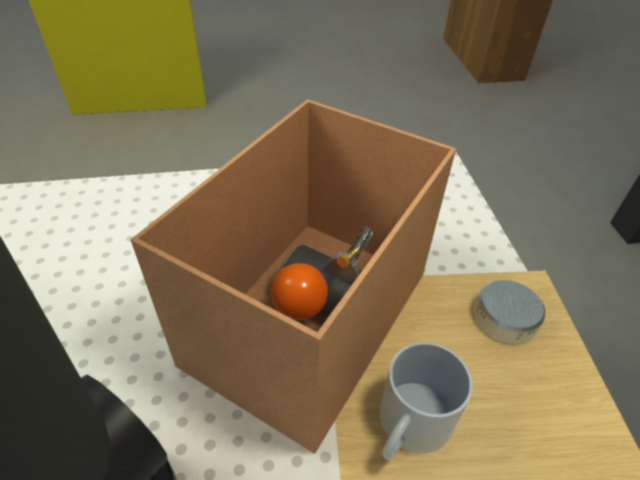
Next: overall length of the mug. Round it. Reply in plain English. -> Somewhere around 12 cm.
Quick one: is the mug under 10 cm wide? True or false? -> true
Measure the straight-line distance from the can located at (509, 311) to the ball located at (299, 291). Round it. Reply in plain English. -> That's roughly 28 cm.
